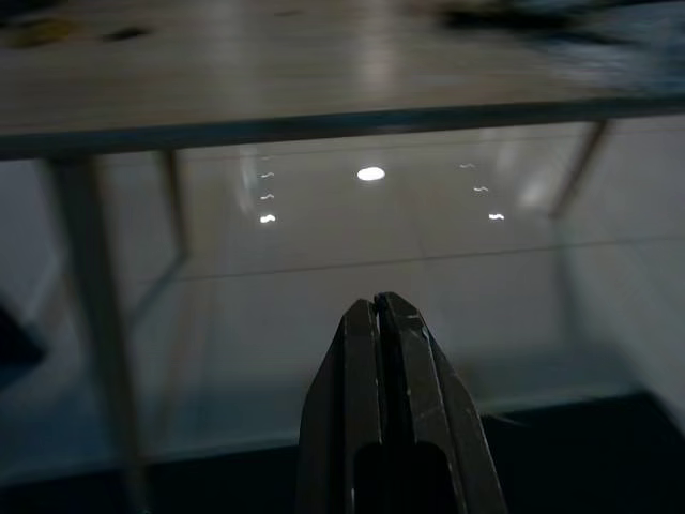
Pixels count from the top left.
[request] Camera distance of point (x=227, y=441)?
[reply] About 32.3 inches from the camera.
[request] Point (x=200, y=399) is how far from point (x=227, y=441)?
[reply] My estimate is 4.1 inches.
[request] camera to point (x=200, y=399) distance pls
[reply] 34.4 inches.
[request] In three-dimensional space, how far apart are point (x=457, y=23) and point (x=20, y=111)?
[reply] They're about 12.9 inches apart.
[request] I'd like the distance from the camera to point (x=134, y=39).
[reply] 14.0 inches from the camera.
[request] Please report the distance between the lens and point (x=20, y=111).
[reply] Maybe 10.8 inches.
